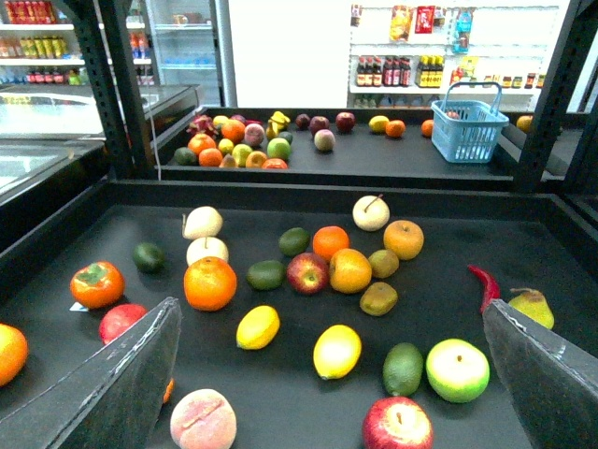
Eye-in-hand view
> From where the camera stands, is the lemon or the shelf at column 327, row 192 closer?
lemon
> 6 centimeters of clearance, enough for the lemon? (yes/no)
No
